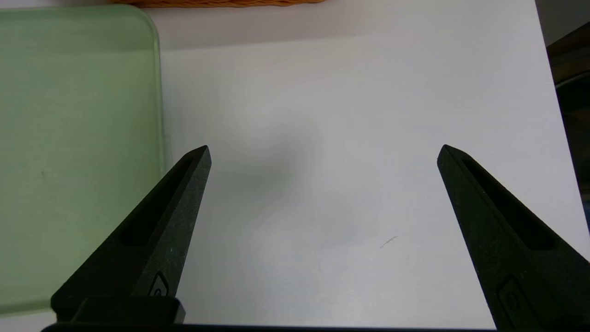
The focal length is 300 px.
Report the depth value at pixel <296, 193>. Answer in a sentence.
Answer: Along the camera's viewing axis, pixel <296, 193> is 28.1 cm out.
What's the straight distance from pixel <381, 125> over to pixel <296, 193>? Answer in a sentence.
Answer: The straight-line distance between pixel <381, 125> and pixel <296, 193> is 10.9 cm.
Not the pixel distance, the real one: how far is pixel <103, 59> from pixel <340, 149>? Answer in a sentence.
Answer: The real-world distance between pixel <103, 59> and pixel <340, 149> is approximately 24.4 cm.
